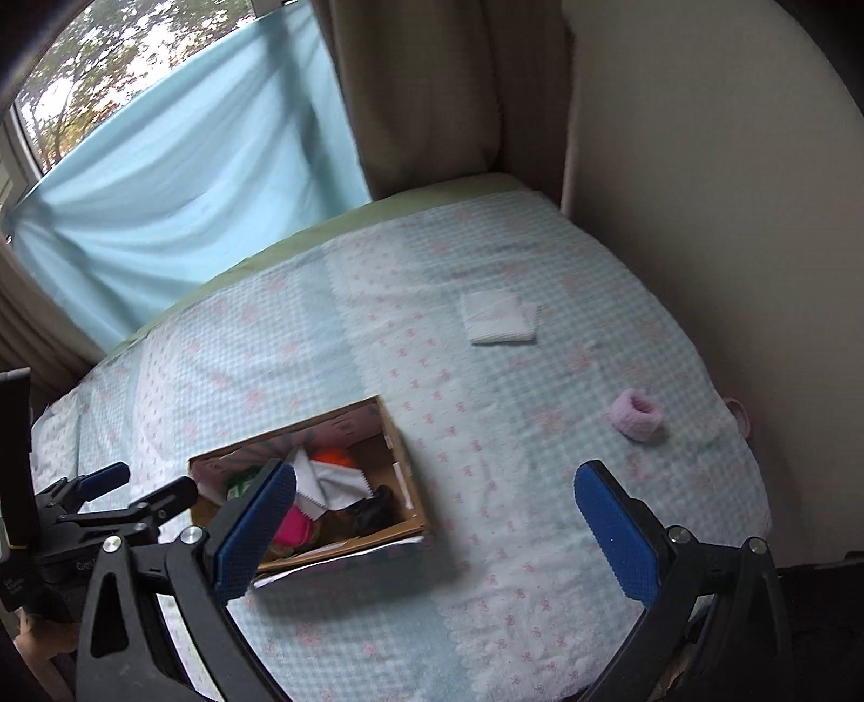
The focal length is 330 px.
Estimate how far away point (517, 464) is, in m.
0.42
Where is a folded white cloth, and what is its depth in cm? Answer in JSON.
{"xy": [499, 316], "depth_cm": 52.7}
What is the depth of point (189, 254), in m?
0.83
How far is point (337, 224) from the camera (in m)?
0.74
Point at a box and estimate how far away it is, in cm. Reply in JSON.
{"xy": [413, 499], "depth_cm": 33.7}
